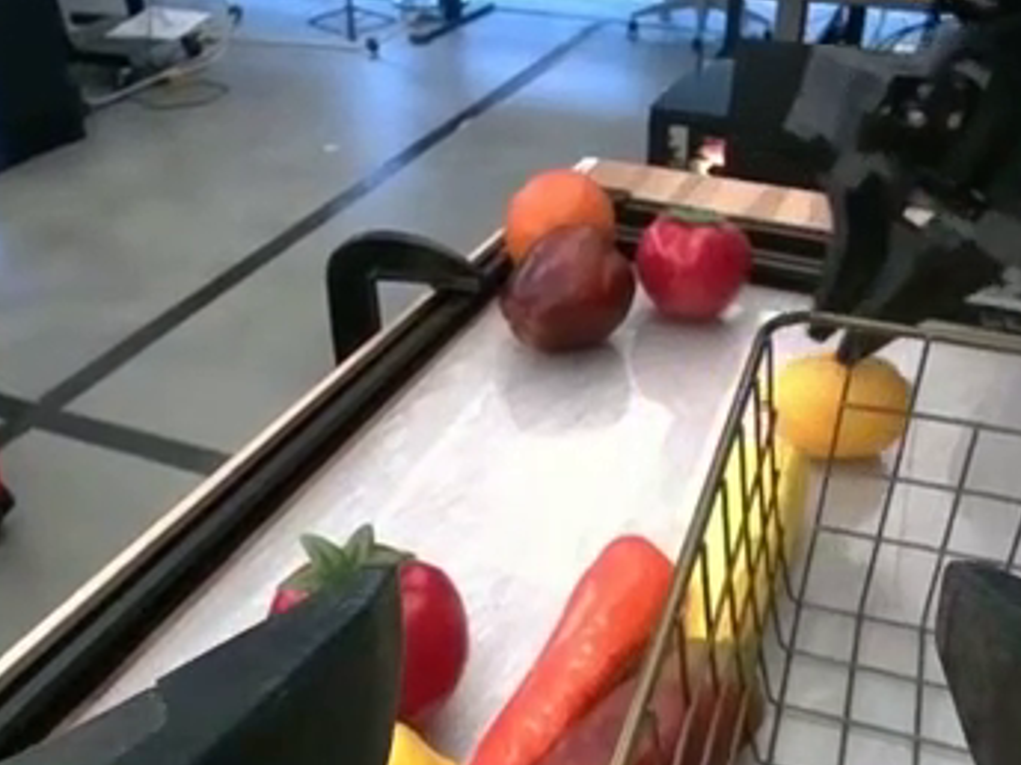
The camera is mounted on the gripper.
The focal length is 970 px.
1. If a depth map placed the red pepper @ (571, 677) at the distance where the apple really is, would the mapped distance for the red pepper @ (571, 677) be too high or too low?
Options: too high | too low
too high
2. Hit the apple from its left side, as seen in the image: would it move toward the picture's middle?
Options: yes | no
no
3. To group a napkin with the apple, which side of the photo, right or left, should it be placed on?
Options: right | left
right
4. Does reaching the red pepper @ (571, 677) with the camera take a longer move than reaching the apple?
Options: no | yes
no
